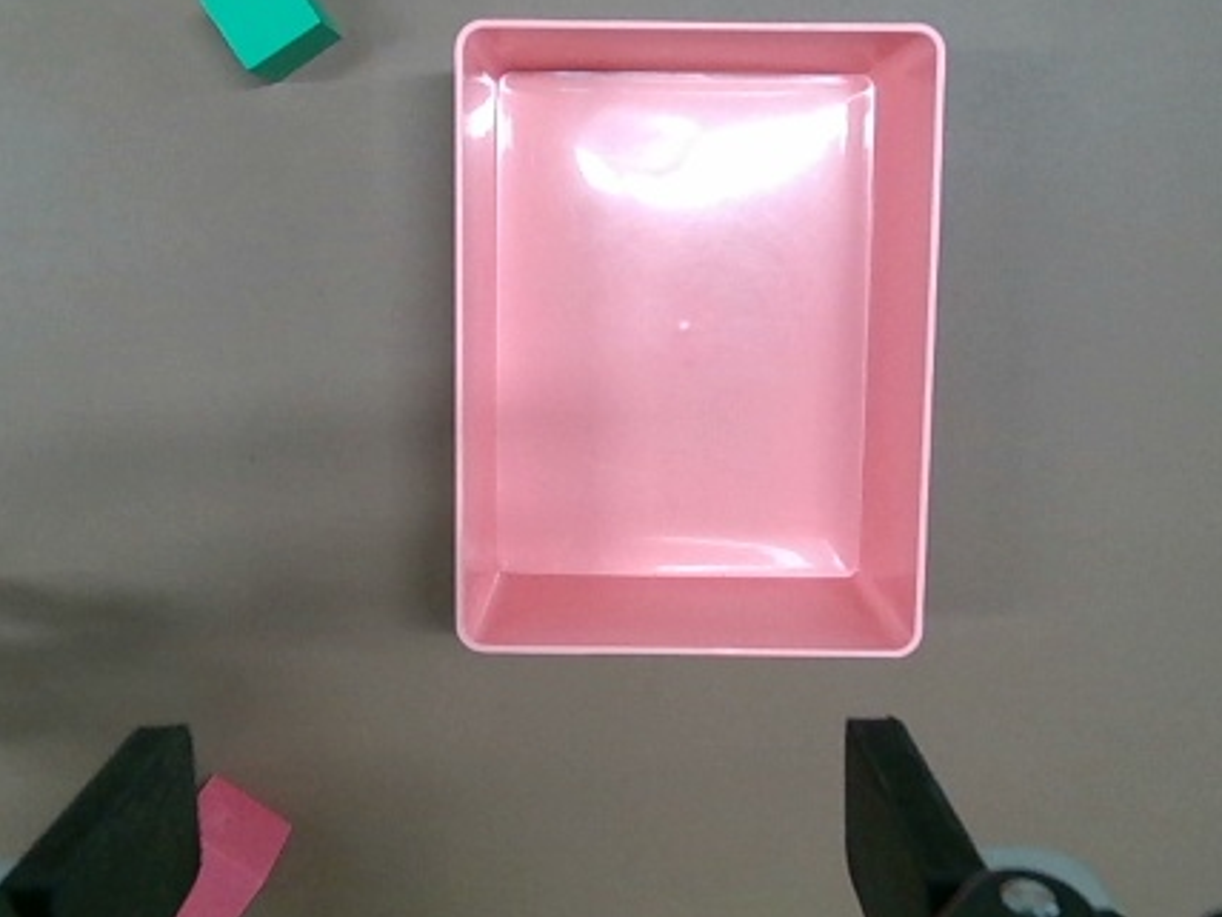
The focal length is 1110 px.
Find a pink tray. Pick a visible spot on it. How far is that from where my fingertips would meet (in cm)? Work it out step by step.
Where the fingertips would meet: pixel (522, 738), depth ≈ 16.4 cm
Pink tray: pixel (698, 201), depth ≈ 64.1 cm
Forward = object depth - fingertip depth = 64.1 - 16.4 = 47.7 cm
Right of the fingertips ≈ 7.0 cm
Down from the fingertips ≈ -13.8 cm
Total distance = sqrt(forward^2 + right^2 + down^2) = sqrt(47.7^2 + 7.0^2 + (-13.8)^2) = 50.1 cm
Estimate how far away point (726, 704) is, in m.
0.675
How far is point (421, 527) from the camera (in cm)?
66.7
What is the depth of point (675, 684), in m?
0.674
